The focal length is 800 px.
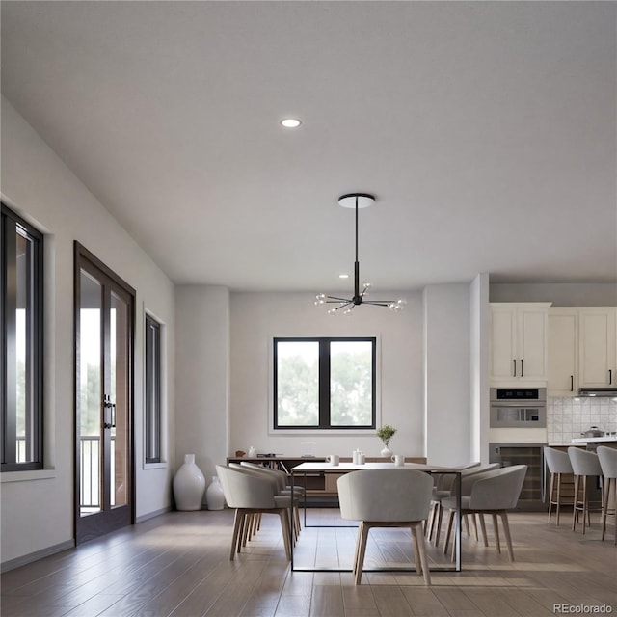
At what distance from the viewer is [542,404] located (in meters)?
10.1

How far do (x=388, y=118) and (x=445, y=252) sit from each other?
410 centimetres

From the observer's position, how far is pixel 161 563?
5512mm

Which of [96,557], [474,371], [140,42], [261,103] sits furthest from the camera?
[474,371]

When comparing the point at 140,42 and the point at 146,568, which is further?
the point at 146,568

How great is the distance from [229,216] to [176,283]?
3748mm

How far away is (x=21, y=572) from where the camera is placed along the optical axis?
195 inches

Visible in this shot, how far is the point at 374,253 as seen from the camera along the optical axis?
29.4ft

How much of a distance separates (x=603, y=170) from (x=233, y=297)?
21.6ft

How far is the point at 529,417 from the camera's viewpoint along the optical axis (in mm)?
10102

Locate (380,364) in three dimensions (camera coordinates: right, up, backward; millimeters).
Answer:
(1019, -800, -11391)

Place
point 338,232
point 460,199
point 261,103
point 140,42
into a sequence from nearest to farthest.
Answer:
point 140,42 → point 261,103 → point 460,199 → point 338,232

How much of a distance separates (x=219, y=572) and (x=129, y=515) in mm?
3202

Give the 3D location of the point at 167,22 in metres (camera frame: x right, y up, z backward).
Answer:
(-0.67, 1.35, -3.80)

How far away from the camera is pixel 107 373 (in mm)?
7410

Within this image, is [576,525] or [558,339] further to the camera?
[558,339]

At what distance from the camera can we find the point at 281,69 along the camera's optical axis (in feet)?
14.1

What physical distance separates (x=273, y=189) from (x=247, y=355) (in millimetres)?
5265

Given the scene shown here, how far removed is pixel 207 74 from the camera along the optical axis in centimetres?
436

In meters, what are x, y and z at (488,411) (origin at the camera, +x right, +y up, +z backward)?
(2.25, -1.28, -10.05)

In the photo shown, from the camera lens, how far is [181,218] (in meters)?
7.50

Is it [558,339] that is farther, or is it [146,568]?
[558,339]

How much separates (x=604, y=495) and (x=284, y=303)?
18.5 feet
